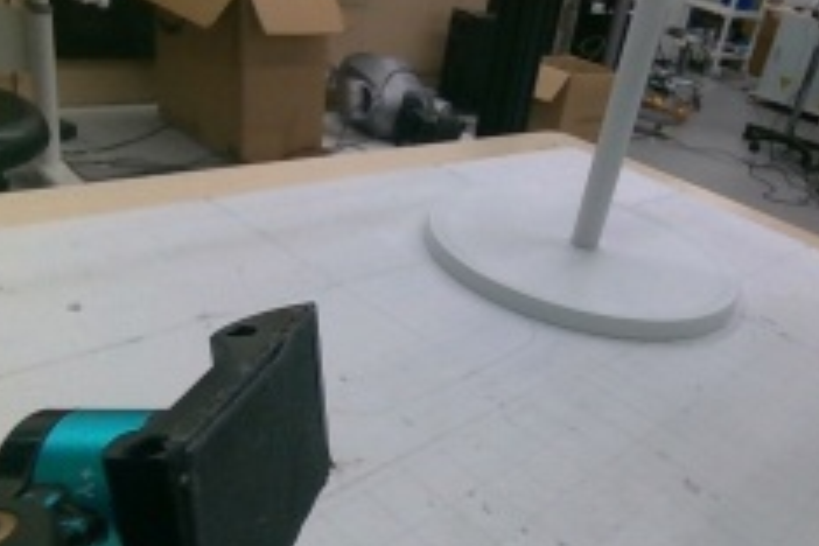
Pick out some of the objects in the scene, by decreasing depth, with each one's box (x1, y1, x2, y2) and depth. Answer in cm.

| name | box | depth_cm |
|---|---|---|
| black computer tower | [438, 10, 497, 112] | 309.3 |
| cardboard box | [528, 56, 612, 144] | 260.7 |

